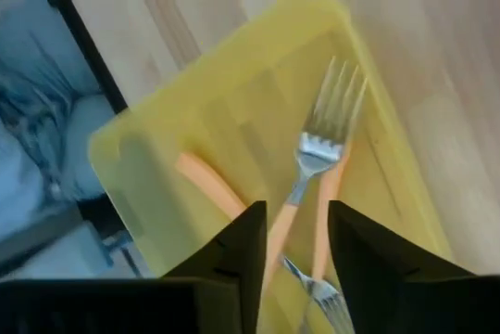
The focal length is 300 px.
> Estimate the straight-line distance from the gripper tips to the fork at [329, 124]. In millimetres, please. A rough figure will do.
~88 millimeters.
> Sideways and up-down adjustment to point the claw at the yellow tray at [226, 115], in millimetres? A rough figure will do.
46 millimeters left, 12 millimeters up.
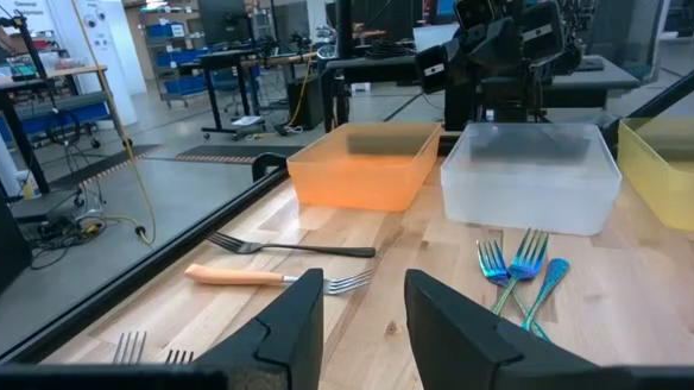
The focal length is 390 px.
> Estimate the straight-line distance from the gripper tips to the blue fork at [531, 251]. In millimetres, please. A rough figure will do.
~357 millimeters.
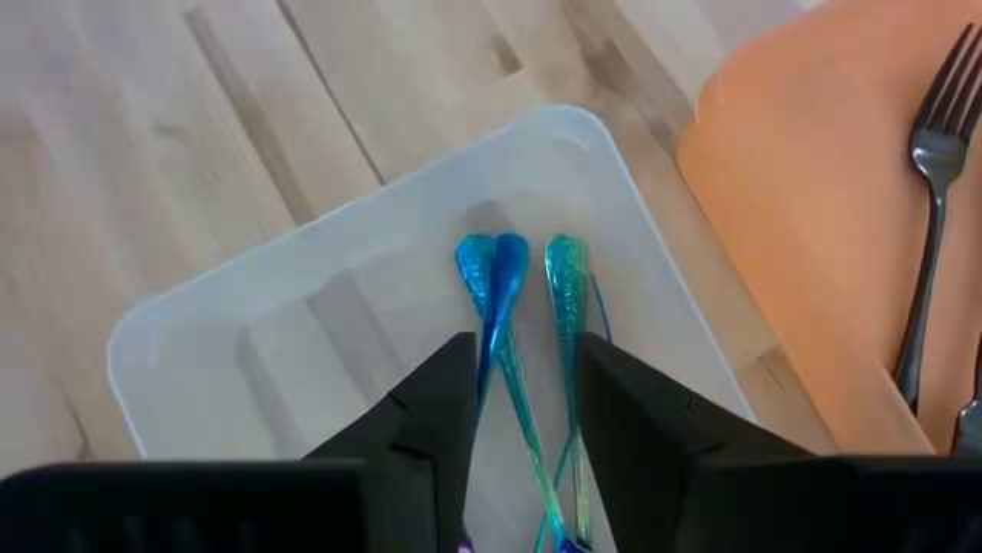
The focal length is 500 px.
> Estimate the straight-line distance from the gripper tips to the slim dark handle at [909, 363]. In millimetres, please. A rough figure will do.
~210 millimeters.
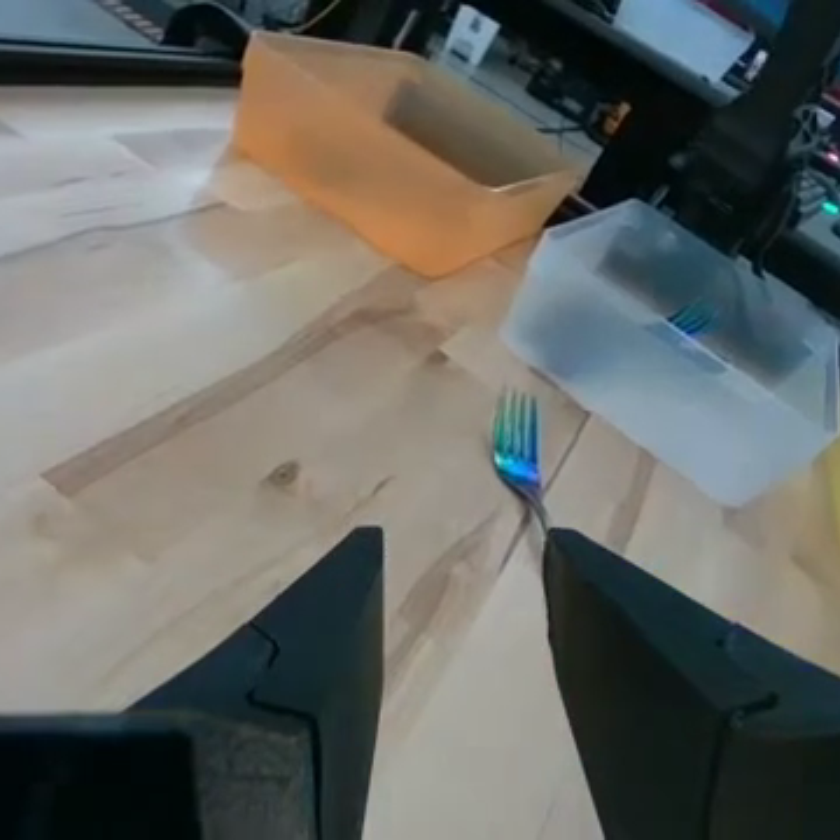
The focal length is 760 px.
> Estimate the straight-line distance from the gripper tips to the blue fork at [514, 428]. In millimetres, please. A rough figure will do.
~266 millimeters.
